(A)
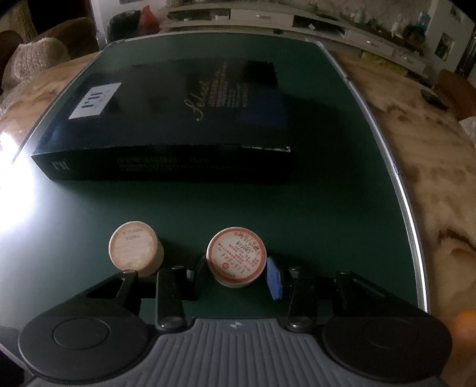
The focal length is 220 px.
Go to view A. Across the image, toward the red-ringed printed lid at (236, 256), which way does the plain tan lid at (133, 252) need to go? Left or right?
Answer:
Right.
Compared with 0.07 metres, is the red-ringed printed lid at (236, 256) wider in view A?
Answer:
No.
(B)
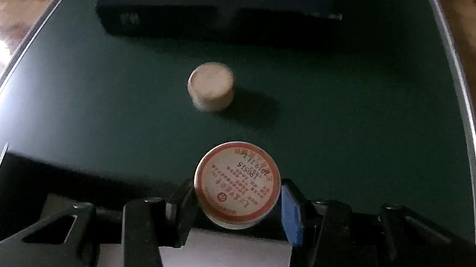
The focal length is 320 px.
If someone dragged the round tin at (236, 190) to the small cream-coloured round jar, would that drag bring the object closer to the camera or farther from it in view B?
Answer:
Farther.
